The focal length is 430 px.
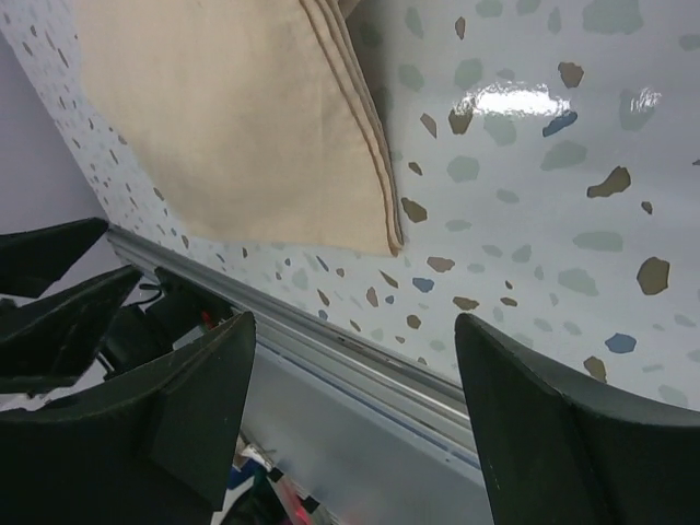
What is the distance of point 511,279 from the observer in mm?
244

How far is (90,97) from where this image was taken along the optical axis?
34.1 centimetres

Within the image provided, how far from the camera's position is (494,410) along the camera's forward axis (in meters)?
0.10

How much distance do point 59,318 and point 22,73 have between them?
58.5 centimetres

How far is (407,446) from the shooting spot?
44.4 cm

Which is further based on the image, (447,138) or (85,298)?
(85,298)

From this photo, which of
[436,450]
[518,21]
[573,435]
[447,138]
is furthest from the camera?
[436,450]

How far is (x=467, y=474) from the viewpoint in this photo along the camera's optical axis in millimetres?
392

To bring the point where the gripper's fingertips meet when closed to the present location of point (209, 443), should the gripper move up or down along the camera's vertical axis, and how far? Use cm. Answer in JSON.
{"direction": "down", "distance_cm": 2.3}

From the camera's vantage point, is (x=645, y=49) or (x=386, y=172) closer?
(x=645, y=49)

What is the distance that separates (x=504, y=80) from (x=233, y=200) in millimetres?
201

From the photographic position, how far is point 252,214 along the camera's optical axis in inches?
12.77

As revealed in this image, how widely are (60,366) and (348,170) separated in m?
0.22

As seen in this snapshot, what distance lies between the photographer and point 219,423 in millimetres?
108

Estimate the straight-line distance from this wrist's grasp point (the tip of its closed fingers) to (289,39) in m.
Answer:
0.12

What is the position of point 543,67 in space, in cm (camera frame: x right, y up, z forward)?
(7.5, 8.3, 17.4)

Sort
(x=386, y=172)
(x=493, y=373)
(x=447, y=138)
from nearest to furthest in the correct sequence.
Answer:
(x=493, y=373), (x=447, y=138), (x=386, y=172)

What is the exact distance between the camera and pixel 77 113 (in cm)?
56.0

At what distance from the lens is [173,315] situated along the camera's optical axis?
0.59 meters

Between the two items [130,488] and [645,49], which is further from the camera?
[645,49]

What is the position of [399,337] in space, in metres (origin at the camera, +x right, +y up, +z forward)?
(0.033, -0.055, 0.350)

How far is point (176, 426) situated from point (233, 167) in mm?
214

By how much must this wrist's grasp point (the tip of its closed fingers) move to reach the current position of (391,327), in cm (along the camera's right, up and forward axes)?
(2.8, -2.9, 20.1)

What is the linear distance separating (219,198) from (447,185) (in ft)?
0.56

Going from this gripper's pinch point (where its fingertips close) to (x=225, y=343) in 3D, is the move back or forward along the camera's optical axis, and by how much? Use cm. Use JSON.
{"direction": "back", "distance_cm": 3.6}

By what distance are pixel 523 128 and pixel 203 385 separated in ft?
0.56

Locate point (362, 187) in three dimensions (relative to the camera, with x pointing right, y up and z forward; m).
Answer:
(0.002, 0.050, 0.265)
